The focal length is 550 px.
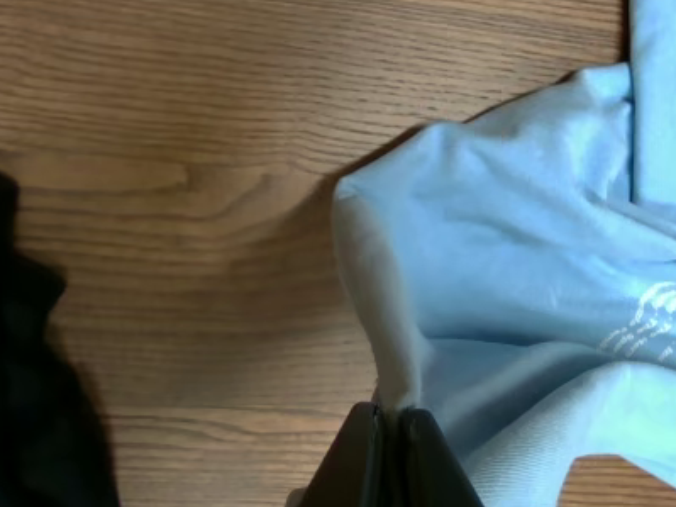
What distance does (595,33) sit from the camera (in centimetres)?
27.2

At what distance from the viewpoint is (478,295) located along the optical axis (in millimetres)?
281

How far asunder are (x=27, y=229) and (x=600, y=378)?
298 mm

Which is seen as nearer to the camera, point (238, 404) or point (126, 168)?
point (126, 168)

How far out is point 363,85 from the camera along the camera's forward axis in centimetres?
27.2

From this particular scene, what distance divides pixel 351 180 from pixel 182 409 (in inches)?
5.73

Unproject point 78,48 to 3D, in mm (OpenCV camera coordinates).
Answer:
(-119, -95, 264)

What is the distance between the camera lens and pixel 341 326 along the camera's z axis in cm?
28.9

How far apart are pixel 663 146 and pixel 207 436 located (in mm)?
283

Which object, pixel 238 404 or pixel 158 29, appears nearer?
pixel 158 29

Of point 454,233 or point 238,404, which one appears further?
point 238,404

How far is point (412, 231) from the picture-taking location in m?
0.266

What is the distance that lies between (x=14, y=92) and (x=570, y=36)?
271mm

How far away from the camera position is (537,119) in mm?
261

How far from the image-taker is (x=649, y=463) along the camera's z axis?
29.5cm

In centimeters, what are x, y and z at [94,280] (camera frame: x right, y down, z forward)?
(-11.7, 1.3, 28.0)

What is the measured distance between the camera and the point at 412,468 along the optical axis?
0.070 meters

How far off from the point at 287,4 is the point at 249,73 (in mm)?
38

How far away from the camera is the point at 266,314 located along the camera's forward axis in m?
0.287

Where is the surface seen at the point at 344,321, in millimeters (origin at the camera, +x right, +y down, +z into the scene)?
(4, 35, 289)

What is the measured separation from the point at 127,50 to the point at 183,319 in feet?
0.432
